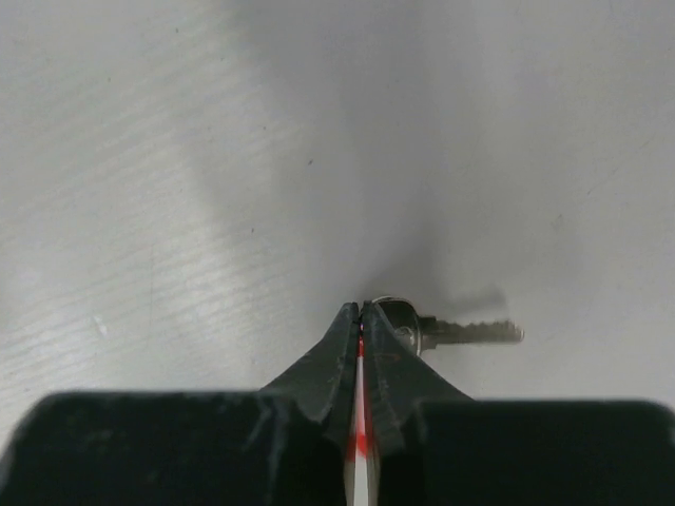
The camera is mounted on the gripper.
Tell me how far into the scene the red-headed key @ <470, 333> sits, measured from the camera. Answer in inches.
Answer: About 6.2 inches from the camera.
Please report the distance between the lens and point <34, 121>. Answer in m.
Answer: I'd say 0.137 metres.
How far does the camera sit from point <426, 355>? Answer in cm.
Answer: Looks like 16.0 centimetres.
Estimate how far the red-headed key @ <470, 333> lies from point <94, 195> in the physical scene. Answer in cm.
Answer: approx 13.0 centimetres
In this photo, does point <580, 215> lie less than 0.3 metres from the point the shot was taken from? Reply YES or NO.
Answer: YES
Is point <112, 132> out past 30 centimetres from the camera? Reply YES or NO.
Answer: NO
